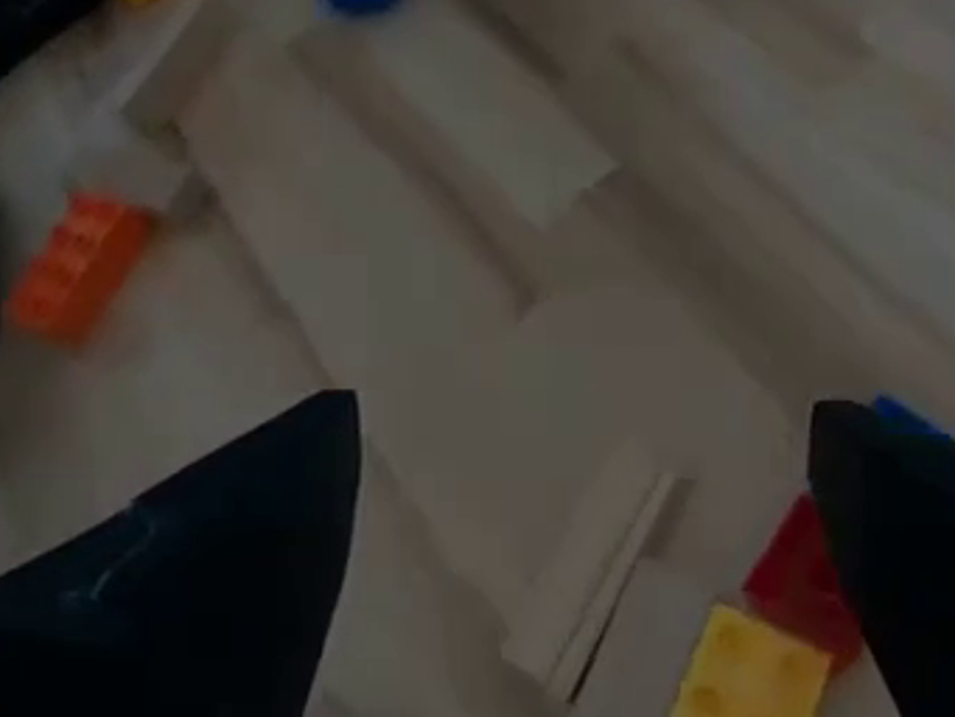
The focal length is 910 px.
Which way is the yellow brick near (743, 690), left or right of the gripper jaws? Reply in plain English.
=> Relative to my fingers, the yellow brick near (743, 690) is on my right.
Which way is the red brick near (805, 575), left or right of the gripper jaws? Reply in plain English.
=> Relative to my fingers, the red brick near (805, 575) is on my right.
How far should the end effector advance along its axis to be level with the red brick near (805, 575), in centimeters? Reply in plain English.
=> Measured along the approach axis, the fingertips are short of the red brick near (805, 575) by 10.0 cm.
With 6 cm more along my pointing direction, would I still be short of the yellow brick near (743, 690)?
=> Yes.
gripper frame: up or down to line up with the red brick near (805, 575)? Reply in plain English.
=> In the gripper frame, pointing straight at the red brick near (805, 575) requires the gripper to move down.
